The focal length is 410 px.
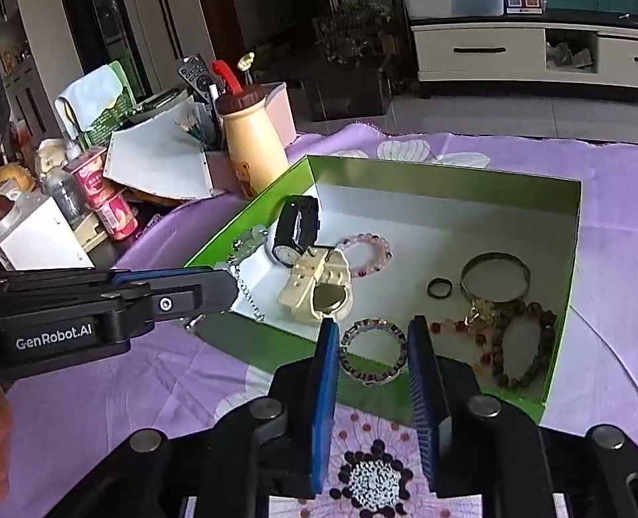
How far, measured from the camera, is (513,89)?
5.296ft

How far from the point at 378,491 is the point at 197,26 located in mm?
2866

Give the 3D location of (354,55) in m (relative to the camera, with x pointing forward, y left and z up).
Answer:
(1.847, -0.156, 1.006)

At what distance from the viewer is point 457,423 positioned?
0.075 meters

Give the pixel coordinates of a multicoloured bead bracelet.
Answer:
(374,341)

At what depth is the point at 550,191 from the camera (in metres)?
0.292

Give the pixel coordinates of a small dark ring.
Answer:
(439, 287)

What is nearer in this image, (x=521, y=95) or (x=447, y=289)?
(x=447, y=289)

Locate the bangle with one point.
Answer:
(495, 274)

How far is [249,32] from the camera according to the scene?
2866mm

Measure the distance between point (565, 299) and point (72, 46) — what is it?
4161 mm

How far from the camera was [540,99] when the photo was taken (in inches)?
61.00

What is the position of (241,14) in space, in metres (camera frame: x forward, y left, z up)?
(2.717, 0.662, 1.857)

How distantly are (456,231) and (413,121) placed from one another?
143.3 cm

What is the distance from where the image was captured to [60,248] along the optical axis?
0.460 metres

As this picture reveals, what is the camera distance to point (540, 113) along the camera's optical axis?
1.457m

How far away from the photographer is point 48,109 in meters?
2.977

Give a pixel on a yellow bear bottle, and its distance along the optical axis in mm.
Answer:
(250, 147), 479 mm

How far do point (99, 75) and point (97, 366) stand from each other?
0.518m

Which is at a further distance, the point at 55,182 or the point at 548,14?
the point at 548,14

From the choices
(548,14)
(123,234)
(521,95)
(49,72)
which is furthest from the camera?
(49,72)
